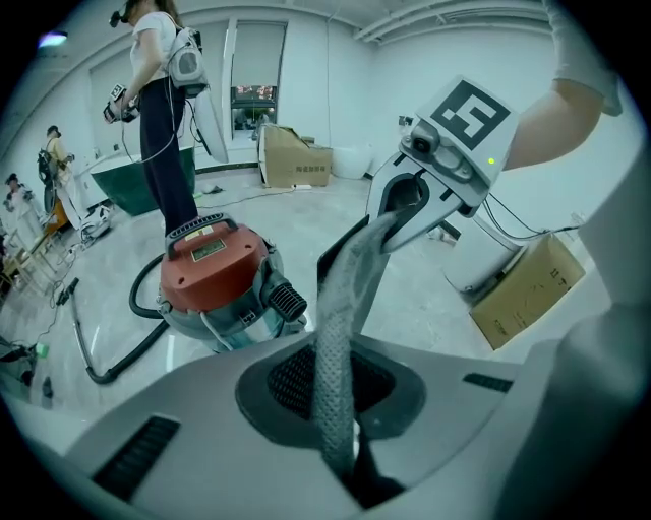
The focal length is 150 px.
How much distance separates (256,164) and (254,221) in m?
1.782

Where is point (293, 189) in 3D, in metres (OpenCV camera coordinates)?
(-0.333, -0.739, 1.579)

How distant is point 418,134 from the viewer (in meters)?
0.103

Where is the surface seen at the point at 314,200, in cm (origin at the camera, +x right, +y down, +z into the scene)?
(-8.9, -54.7, 143.3)

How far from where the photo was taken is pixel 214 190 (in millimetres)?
1362

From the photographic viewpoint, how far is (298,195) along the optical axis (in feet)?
4.834

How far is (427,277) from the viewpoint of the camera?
87.4 cm

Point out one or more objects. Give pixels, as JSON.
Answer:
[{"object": "textured grey band", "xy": [336, 335]}]

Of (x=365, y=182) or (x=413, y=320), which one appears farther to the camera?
(x=365, y=182)

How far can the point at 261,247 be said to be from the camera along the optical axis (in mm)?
282

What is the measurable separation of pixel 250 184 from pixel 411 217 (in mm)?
1918

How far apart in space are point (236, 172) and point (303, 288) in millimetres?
2245

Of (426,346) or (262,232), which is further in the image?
(262,232)

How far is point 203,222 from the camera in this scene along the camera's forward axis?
229 millimetres

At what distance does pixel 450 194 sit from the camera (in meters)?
0.116

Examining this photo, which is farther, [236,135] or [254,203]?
[236,135]

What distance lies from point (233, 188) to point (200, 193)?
36.5 cm

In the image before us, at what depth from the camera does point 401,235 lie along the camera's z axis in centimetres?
14.5
